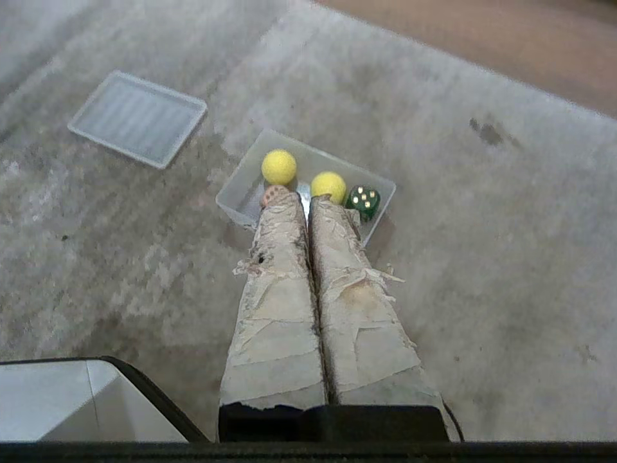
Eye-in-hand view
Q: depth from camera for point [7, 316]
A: Its depth is about 706 millimetres.
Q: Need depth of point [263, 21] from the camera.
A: I'd say 1017 millimetres.
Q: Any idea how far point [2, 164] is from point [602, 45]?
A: Best guess: 1357 millimetres.
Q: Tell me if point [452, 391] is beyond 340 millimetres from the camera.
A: yep
